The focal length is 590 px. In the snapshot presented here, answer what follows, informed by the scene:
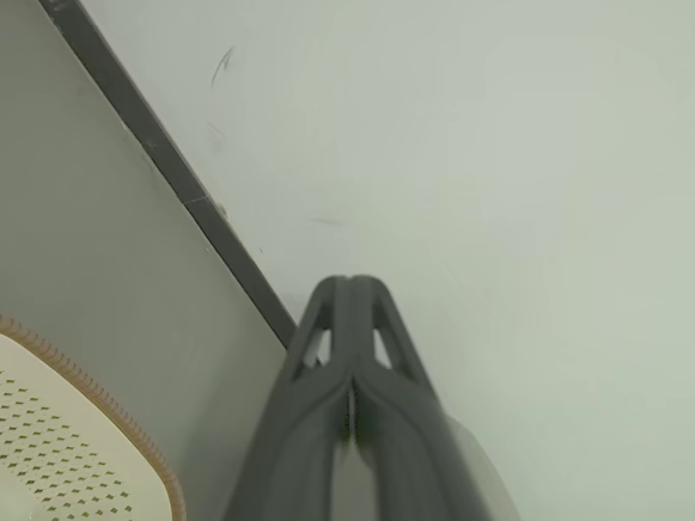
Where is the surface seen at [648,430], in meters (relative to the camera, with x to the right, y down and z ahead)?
(0.532, 0.301, 1.046)

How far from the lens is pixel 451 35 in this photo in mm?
685

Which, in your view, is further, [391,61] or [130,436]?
[391,61]

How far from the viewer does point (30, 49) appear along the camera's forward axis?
70.8cm

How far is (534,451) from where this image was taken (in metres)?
1.13

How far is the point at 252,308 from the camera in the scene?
1033 mm

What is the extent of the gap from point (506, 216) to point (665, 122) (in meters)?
0.23

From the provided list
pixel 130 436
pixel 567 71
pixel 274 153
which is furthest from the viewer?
pixel 274 153

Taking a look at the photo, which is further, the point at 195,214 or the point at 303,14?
the point at 195,214

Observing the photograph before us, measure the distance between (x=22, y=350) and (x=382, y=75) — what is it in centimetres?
50.5

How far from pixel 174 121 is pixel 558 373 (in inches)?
28.91

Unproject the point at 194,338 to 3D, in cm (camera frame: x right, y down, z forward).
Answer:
(-22.6, 11.6, 88.8)

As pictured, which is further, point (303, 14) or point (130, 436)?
point (303, 14)

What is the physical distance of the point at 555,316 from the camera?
0.92 m

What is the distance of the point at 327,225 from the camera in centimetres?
89.0

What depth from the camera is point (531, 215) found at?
819 millimetres

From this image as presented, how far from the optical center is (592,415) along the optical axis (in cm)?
104.4

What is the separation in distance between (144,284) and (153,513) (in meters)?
0.36

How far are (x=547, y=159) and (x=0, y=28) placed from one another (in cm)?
69.5

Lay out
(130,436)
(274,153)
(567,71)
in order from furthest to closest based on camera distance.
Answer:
1. (274,153)
2. (567,71)
3. (130,436)

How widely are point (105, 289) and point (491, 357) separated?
24.22 inches

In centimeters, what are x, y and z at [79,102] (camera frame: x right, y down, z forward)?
(-35.6, -21.1, 76.9)

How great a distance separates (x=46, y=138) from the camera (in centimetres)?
70.8
